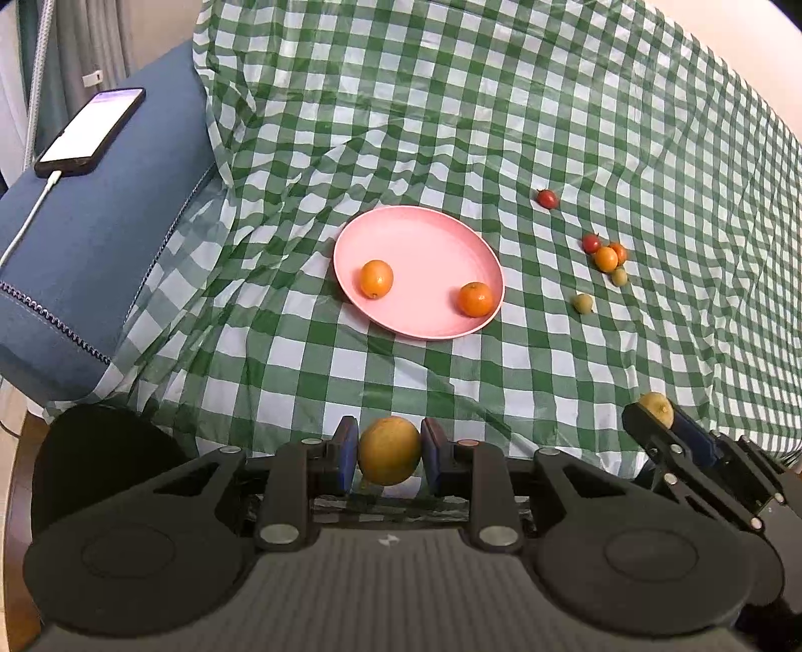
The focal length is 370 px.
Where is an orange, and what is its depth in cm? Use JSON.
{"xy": [377, 275], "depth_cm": 38.4}
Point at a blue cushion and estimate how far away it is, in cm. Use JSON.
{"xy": [118, 234], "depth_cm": 26.2}
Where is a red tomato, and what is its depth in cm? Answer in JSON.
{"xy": [591, 243], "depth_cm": 51.5}
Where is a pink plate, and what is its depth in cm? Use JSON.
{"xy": [432, 254], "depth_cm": 45.0}
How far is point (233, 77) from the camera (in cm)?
41.7
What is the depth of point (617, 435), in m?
0.36
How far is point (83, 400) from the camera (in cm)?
23.5
